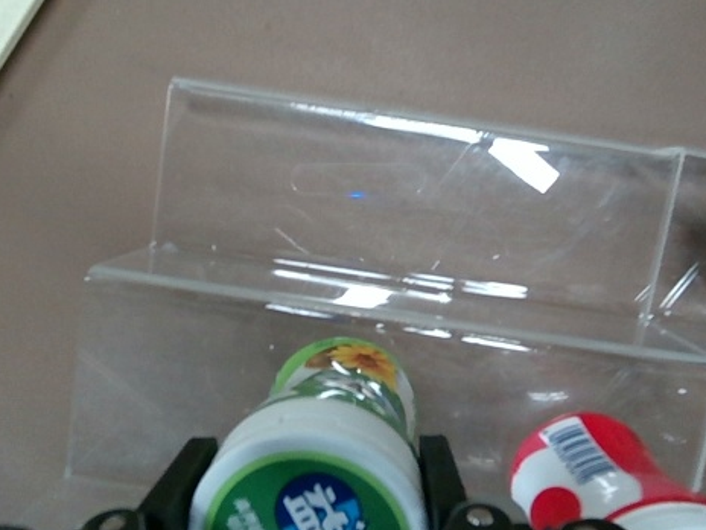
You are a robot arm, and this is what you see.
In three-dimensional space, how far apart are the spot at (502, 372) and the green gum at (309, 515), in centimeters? About 18.6 cm
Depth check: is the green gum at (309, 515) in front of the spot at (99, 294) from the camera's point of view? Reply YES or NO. YES
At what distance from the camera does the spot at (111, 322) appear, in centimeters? About 29.4 cm
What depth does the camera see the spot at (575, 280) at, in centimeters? About 28.4 cm
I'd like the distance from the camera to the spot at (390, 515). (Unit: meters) About 0.117 m
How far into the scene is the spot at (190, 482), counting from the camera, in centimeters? About 12.6 cm
